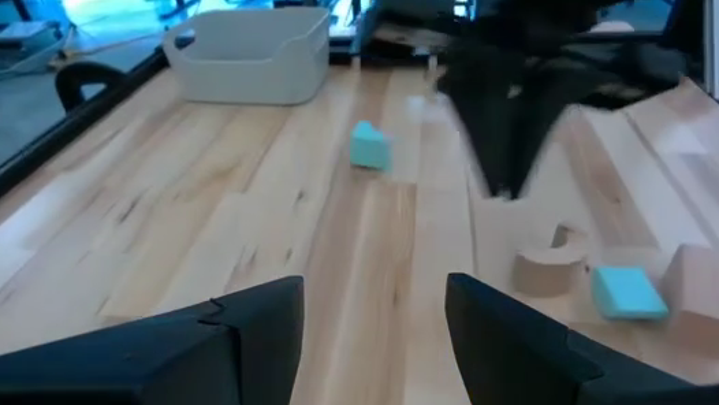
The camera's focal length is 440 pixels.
Q1. What vertical correction in the tool frame aligns the tool tip with the cyan block located at 626,297?
A1. Down: 82 mm

Q2. Is the cyan block located at 626,297 left or right of the robot hand?
A2. Right

Q3. Approach-axis distance from fingertips to the cyan block located at 626,297, please.
A3. 140 mm

